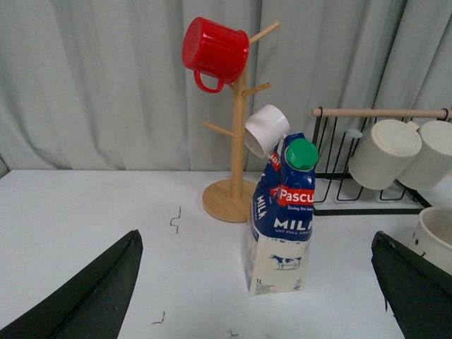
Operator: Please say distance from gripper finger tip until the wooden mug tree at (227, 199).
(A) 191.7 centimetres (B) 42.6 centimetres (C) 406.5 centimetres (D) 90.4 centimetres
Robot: B
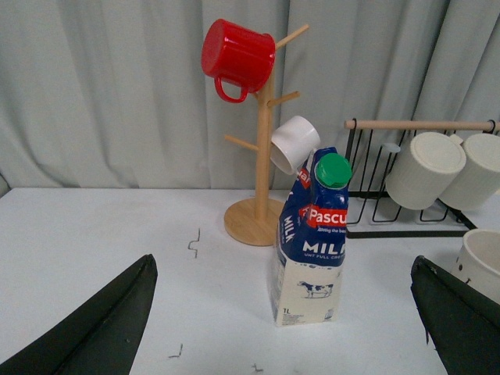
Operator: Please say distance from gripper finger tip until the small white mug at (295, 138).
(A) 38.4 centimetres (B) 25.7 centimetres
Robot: A
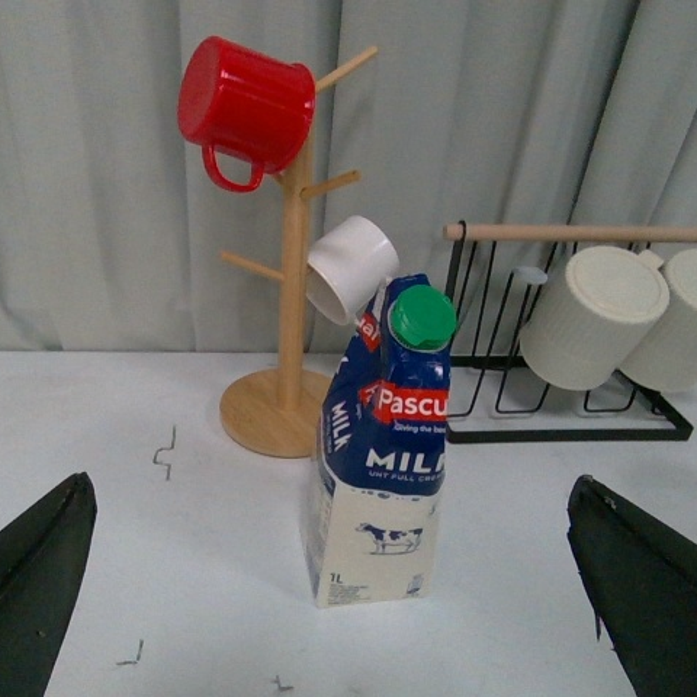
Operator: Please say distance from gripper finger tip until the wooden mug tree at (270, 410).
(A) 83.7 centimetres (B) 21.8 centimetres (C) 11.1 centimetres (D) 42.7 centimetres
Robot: D
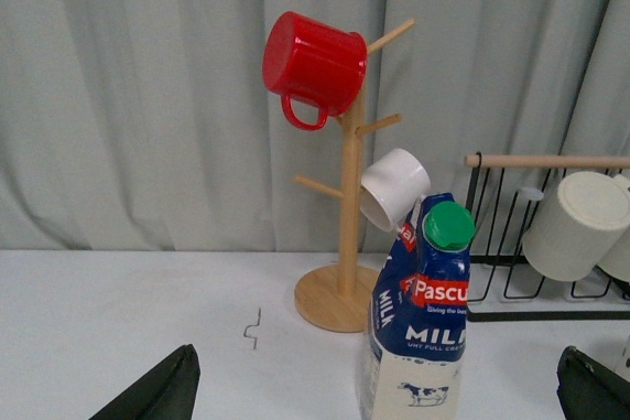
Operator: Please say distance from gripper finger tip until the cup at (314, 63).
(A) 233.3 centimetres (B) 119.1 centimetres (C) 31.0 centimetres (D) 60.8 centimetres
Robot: C
